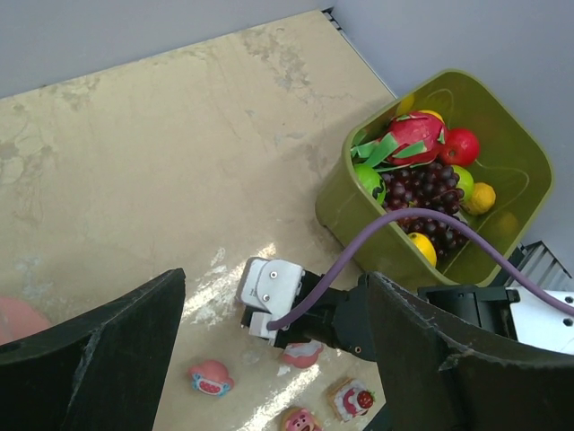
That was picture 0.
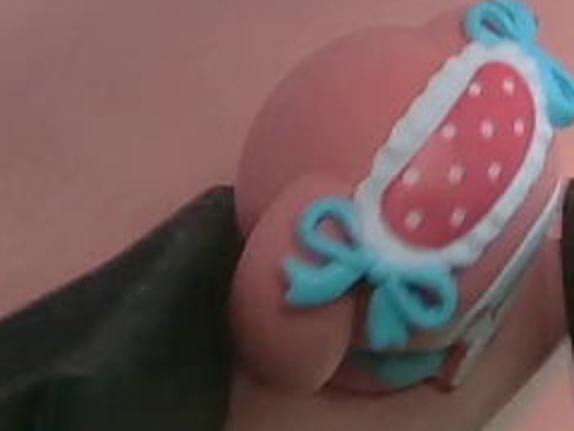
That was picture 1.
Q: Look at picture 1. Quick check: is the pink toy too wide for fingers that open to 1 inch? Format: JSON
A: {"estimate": true}
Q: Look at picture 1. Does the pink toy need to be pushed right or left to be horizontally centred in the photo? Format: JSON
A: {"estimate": "left"}
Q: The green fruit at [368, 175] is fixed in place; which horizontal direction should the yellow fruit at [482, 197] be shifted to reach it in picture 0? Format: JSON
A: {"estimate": "left"}
